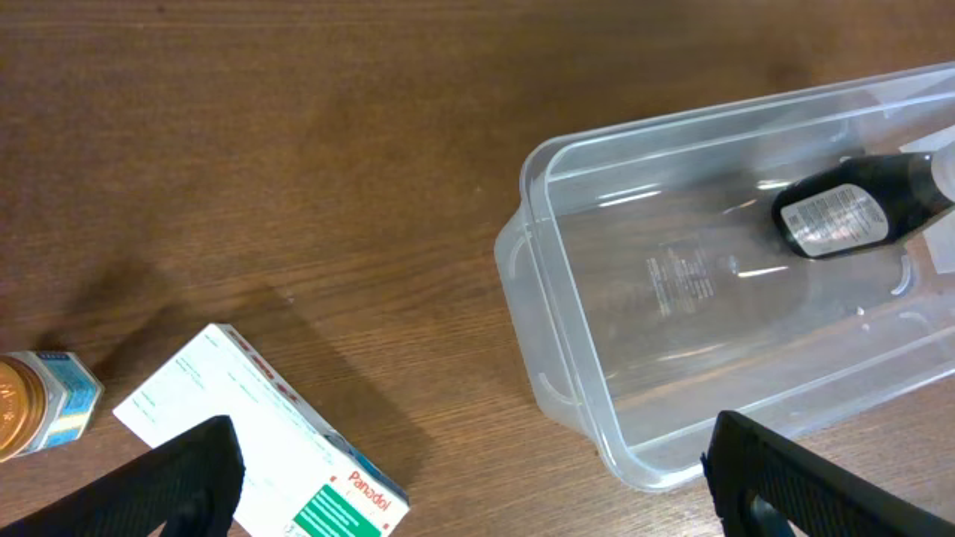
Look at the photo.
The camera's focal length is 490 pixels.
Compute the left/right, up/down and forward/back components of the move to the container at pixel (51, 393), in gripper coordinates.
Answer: 163 millimeters left / 51 millimeters down / 72 millimeters forward.
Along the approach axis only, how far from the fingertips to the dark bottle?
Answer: About 170 millimeters.
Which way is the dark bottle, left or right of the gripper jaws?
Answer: Right.
